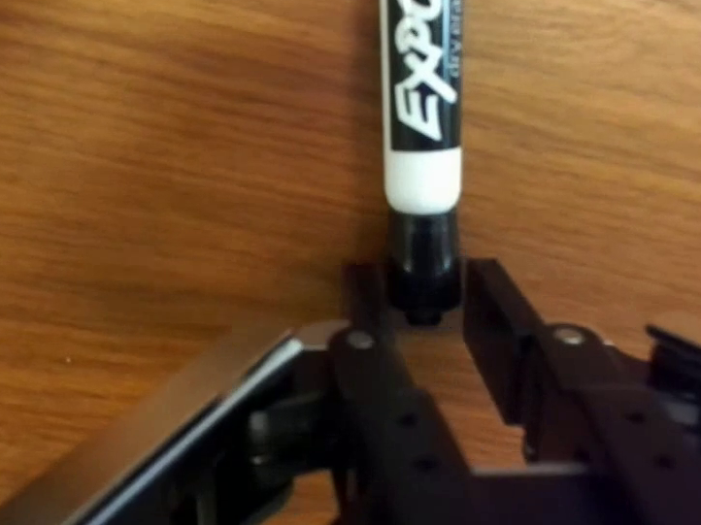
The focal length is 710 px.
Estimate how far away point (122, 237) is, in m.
0.177
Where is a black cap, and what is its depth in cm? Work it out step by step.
Location: (423, 242)
Endpoints: (386, 268), (459, 267)
Size in pixels = sqrt((459 - 386)**2 + (268 - 267)**2) = 73 px
True size ~ 1.7 cm
Distance from the camera = focal length * true size / size in pixels = 710 * 1.7 / 73 = 16.5 cm
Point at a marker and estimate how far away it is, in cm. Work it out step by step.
Location: (428, 38)
Endpoints: (382, 100), (460, 99)
Size in pixels = sqrt((460 - 382)**2 + (100 - 99)**2) = 78 px
True size ~ 1.7 cm
Distance from the camera = focal length * true size / size in pixels = 710 * 1.7 / 78 = 15.5 cm
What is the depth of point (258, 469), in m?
0.094
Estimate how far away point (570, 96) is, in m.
0.171
